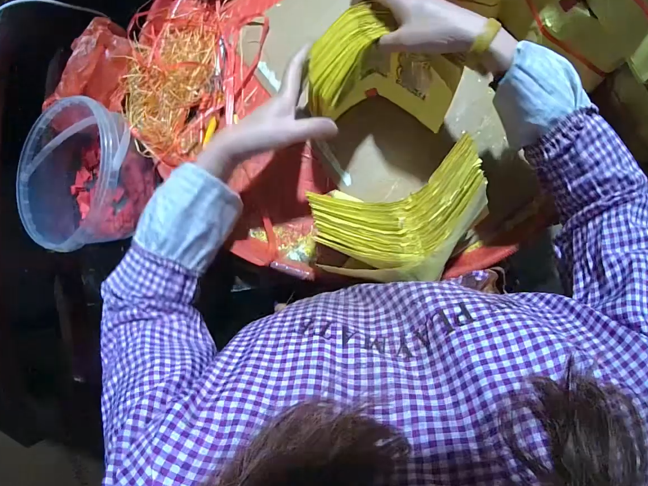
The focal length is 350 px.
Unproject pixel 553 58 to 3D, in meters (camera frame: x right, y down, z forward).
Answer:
(0.220, -0.163, 0.235)

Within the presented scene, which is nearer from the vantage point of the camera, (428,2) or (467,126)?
(428,2)

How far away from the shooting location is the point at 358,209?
313 millimetres

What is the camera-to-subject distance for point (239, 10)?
0.46 metres

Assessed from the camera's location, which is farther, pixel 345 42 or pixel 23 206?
pixel 23 206

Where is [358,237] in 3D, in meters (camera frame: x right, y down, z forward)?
(0.031, -0.005, 0.308)

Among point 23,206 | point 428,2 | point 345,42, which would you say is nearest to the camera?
point 428,2

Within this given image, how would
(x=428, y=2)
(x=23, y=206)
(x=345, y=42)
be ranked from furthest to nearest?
(x=23, y=206), (x=345, y=42), (x=428, y=2)

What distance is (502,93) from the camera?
0.849ft

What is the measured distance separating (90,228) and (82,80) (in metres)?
0.25

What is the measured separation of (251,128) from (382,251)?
181mm

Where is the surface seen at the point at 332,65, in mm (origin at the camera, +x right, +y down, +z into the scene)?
(11, -175, 311)

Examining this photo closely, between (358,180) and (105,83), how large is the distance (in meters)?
0.43

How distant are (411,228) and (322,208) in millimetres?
83

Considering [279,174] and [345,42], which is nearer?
[345,42]

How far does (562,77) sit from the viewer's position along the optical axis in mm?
230

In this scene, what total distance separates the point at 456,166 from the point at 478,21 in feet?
0.45

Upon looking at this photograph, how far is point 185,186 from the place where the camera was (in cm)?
33.1

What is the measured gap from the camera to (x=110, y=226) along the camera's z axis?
1.648 feet

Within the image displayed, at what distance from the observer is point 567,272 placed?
0.28 m

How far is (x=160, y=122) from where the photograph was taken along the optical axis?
44.4cm

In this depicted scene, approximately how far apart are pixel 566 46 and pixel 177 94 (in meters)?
0.56

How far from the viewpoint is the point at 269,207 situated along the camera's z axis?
1.523 ft
